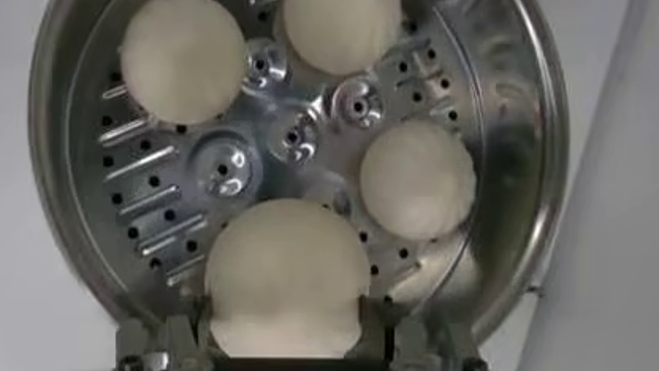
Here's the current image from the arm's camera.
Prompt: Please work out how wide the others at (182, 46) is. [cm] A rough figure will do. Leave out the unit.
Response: 7

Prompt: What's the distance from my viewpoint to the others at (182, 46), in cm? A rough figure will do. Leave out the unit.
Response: 29

